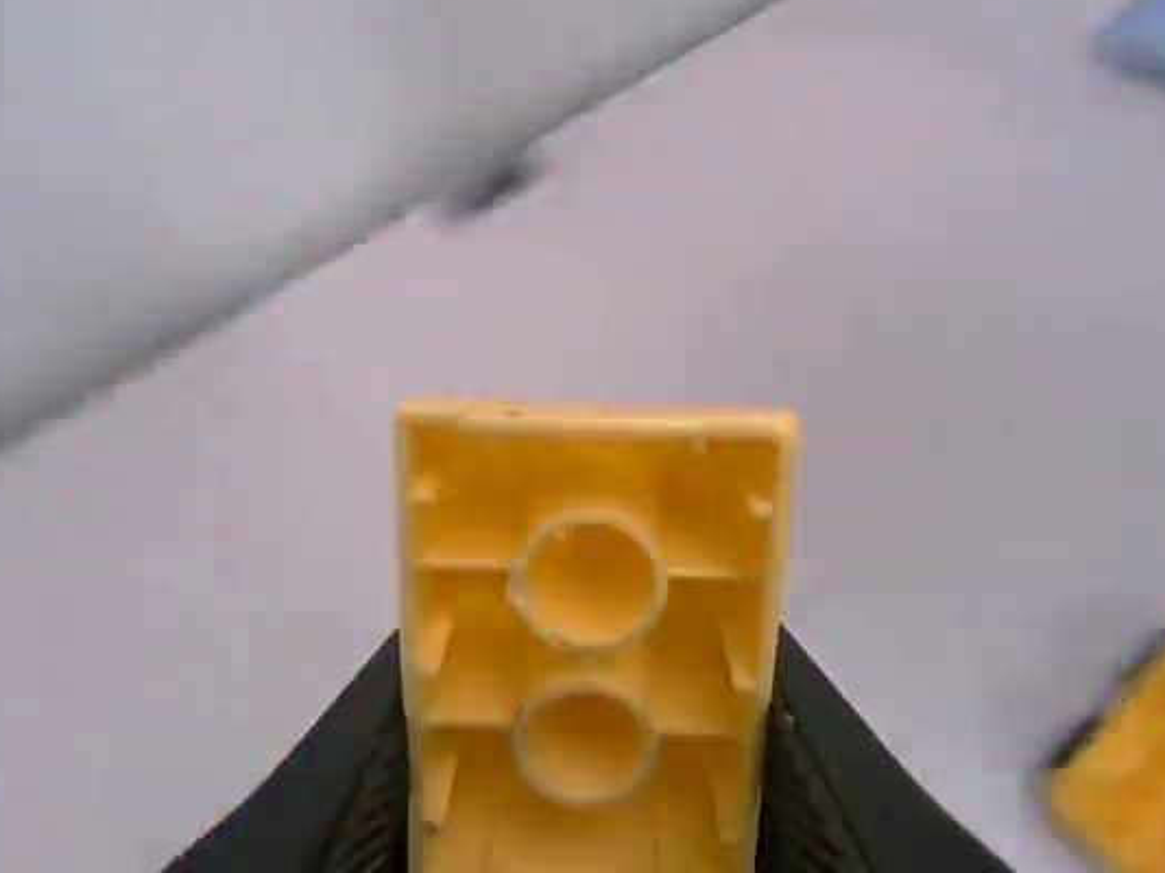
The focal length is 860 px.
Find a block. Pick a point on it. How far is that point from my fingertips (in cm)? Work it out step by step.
Where the fingertips would meet: pixel (586, 667), depth ≈ 9.5 cm
Block: pixel (590, 623), depth ≈ 7.3 cm
Forward = object depth - fingertip depth = 7.3 - 9.5 = -2.2 cm
Right of the fingertips ≈ 0.0 cm
Down from the fingertips ≈ -1.2 cm
Total distance = √(forward² + right² + down²) = √((-2.2)² + 0.0² + (-1.2)²) = 2.5 cm
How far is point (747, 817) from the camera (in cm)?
7.7
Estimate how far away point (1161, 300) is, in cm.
43.5
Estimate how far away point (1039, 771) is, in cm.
29.4
